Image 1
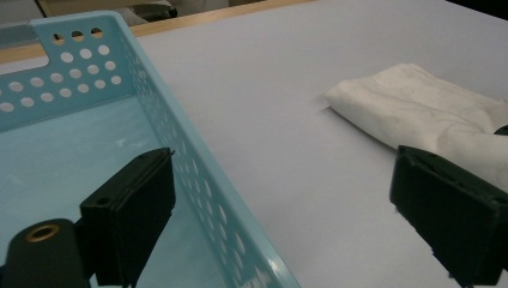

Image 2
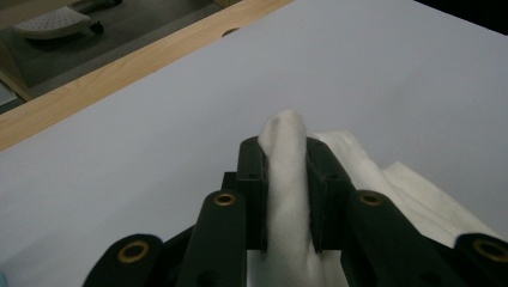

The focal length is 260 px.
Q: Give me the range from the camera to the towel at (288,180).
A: roughly 9.4 centimetres
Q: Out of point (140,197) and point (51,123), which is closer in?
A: point (140,197)
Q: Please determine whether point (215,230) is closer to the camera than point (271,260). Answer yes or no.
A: yes
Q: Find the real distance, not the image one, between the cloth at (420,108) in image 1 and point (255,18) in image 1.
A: roughly 30.7 centimetres
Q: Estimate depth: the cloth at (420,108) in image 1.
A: roughly 22.4 centimetres
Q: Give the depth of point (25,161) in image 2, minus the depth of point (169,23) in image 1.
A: -17.7 centimetres
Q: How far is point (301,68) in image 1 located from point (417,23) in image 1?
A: roughly 26.6 centimetres
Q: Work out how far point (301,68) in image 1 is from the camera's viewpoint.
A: roughly 32.6 centimetres
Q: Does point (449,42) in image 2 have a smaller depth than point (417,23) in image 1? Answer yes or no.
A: yes
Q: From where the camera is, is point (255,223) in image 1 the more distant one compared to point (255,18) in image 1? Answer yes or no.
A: no
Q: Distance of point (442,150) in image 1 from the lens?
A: roughly 19.6 centimetres
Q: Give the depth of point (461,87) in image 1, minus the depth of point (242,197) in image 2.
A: 23.3 centimetres
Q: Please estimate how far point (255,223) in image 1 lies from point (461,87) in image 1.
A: roughly 34.0 centimetres
